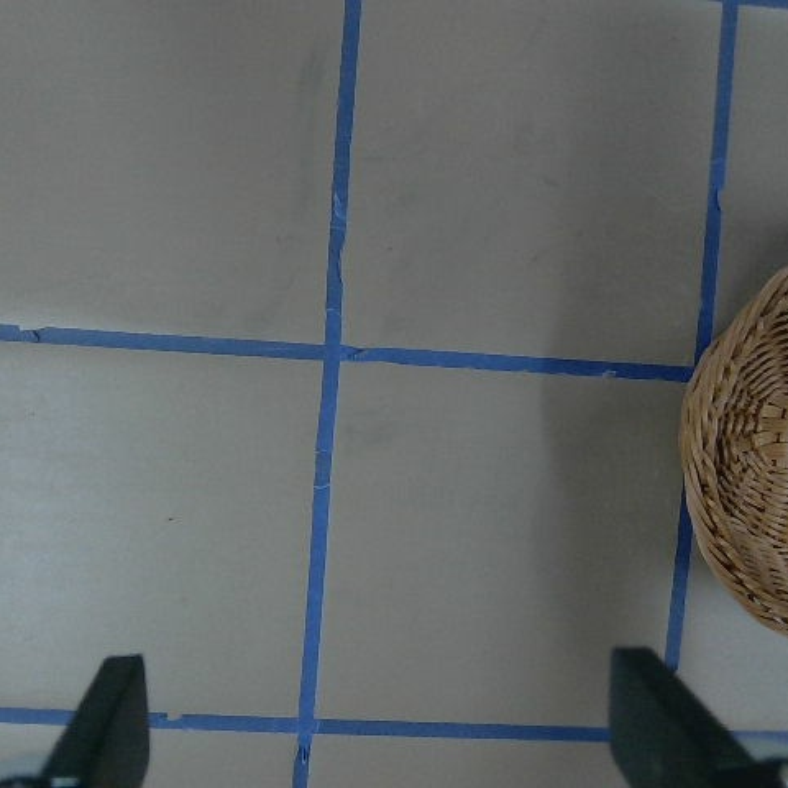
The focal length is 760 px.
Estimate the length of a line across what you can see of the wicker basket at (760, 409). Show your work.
Real size ≈ 18.5 cm
Edges: (760, 293), (760, 621)
Apparent size = 621 - 293 = 328 px
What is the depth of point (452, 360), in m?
0.479
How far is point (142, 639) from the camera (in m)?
0.479
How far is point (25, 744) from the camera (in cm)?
47.9
